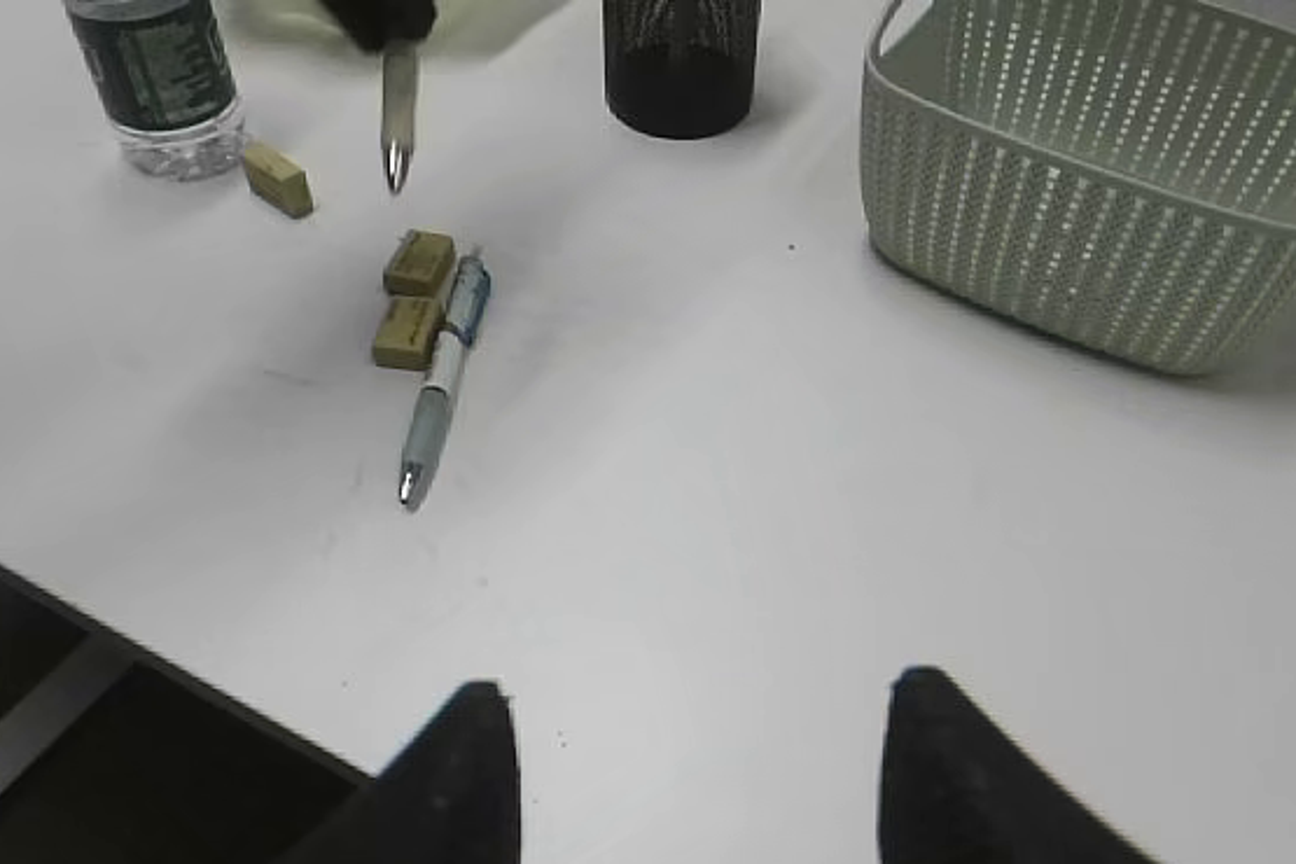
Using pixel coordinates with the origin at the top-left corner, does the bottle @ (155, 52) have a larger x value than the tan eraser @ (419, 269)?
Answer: no
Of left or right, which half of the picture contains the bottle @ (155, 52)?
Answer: left
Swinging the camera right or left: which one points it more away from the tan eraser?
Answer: right
